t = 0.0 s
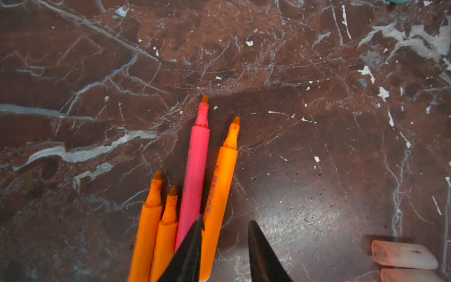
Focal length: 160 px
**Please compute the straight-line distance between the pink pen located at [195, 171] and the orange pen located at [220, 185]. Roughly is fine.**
1 in

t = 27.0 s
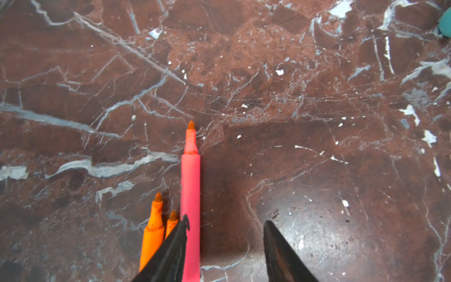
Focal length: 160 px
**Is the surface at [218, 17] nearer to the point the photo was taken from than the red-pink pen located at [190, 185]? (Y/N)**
N

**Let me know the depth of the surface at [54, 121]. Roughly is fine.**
6 in

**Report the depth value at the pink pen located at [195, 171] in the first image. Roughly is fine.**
5 in

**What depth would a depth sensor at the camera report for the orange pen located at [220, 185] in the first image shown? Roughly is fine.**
5 in

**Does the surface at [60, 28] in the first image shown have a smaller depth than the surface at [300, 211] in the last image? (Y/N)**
N

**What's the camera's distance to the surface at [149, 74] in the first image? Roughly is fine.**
6 in

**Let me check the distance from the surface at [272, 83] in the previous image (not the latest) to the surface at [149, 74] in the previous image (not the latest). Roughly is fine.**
4 in

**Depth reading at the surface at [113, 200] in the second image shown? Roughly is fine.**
5 in

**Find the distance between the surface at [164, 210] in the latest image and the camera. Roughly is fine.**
5 in

